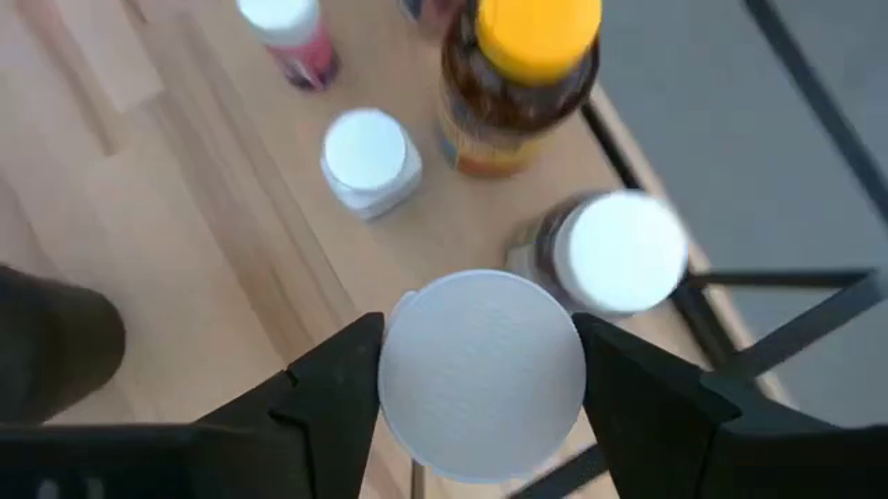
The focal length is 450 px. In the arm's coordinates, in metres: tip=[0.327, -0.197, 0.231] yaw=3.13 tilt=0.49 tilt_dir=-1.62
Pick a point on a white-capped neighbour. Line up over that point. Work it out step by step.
White-capped neighbour: pixel (616, 252)
Going straight down, the gripper lands at: (485, 327)
Error right in the picture ≈ 0.063 m
Error up in the picture ≈ 0.028 m
Picture right, in the arm's axes = (cos(yaw), sin(yaw)) = (cos(3.13), sin(3.13)) = (-1.000, 0.012)
Picture up, in the arm's axes = (-sin(yaw), cos(yaw)) = (-0.012, -1.000)
Move = error right × picture right + error up × picture up = 0.063 × (-1.000, 0.012) + 0.028 × (-0.012, -1.000) = (-0.063, -0.027) m
Target = tip + move = (0.327, -0.197) + (-0.063, -0.027) = (0.264, -0.224) m
Length of the move = √((-0.063)² + (-0.027)²) = 0.069 m
Lined up to begin with (within 0.02 m)? 0.069 ≥ 0.02, so no
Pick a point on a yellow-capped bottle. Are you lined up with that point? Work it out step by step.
Yellow-capped bottle: pixel (514, 83)
Going straight down, the gripper lands at: (485, 327)
Error right in the picture ≈ 0.020 m
Error up in the picture ≈ 0.097 m
Picture right, in the arm's axes = (cos(yaw), sin(yaw)) = (cos(3.13), sin(3.13)) = (-1.000, 0.012)
Picture up, in the arm's axes = (-sin(yaw), cos(yaw)) = (-0.012, -1.000)
Move = error right × picture right + error up × picture up = 0.020 × (-1.000, 0.012) + 0.097 × (-0.012, -1.000) = (-0.021, -0.097) m
Target = tip + move = (0.327, -0.197) + (-0.021, -0.097) = (0.306, -0.294) m
Length of the move = √((-0.021)² + (-0.097)²) = 0.099 m
Lined up (within 0.02 m)? 0.099 ≥ 0.02, so no
